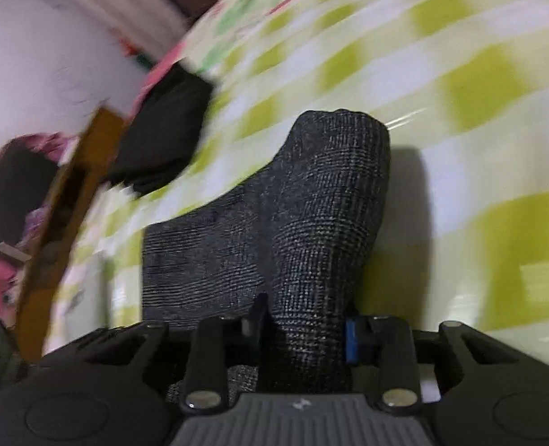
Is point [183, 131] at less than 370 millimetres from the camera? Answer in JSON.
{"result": false}
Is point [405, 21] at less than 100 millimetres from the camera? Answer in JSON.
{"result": false}
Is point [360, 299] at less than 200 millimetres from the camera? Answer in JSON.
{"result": true}
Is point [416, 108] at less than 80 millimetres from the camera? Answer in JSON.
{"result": false}
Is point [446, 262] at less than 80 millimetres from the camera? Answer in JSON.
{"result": false}
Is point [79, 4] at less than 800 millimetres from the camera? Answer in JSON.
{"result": false}
